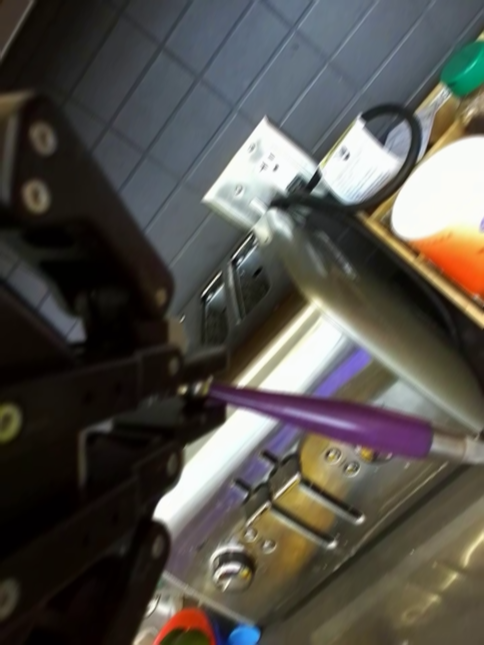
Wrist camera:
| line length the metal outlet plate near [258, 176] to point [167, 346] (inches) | 18.3 |
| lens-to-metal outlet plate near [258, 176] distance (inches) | 21.9 |
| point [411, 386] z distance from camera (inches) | 13.6 |
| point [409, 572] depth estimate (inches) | 15.6 |
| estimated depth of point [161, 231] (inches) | 23.0 |
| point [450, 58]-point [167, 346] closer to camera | point [167, 346] |
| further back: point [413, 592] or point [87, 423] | point [413, 592] |
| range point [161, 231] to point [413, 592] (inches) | 17.1 |
